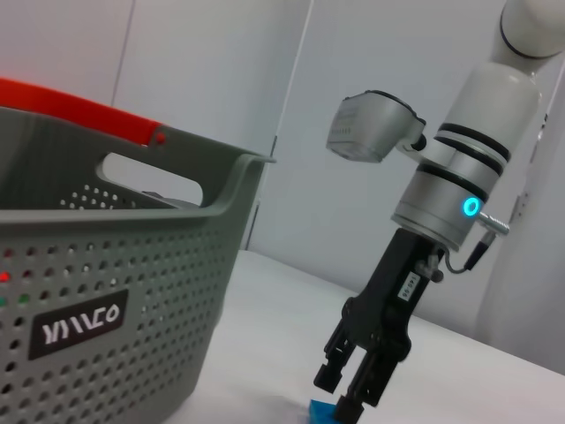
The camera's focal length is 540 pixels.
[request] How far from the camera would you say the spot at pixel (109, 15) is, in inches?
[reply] Maybe 22.1in.
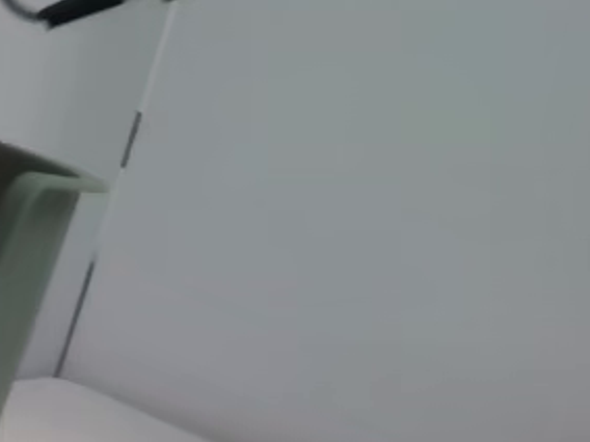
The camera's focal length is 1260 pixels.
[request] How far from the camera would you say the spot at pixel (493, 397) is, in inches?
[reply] Maybe 34.8in.
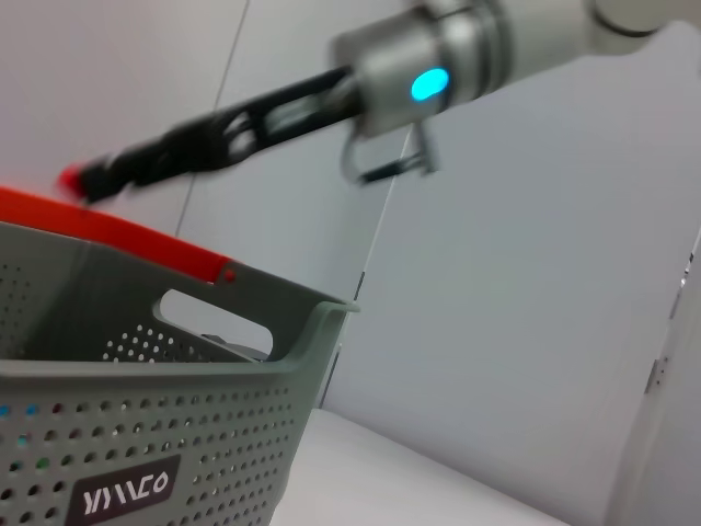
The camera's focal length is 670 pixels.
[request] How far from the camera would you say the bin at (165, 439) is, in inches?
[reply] Maybe 11.4in.
